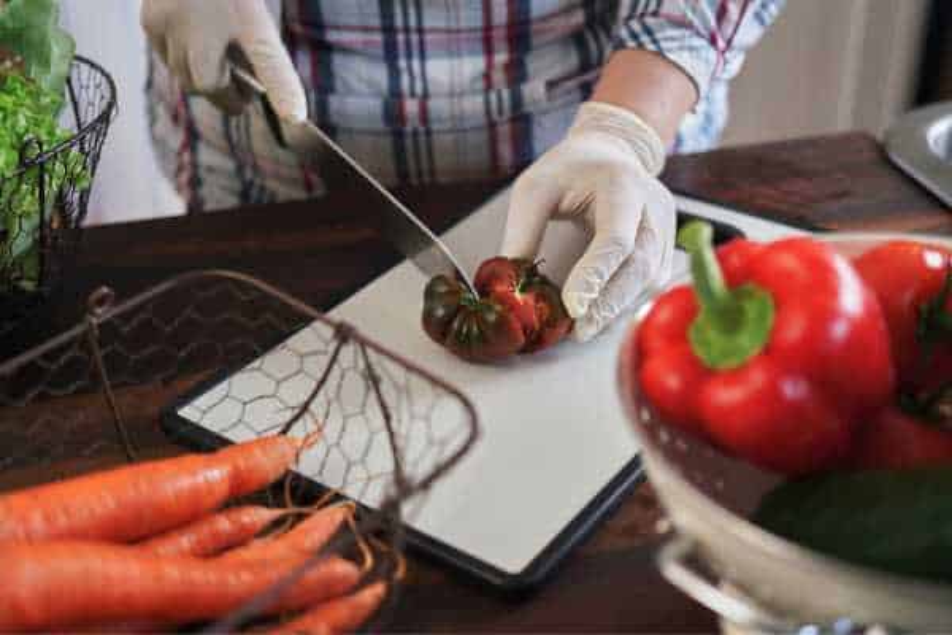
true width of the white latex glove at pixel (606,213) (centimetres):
9.9
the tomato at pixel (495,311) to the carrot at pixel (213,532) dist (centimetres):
22.1
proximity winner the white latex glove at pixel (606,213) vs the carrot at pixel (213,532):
carrot
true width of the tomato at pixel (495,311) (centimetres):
7.9
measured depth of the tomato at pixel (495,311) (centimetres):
97.4
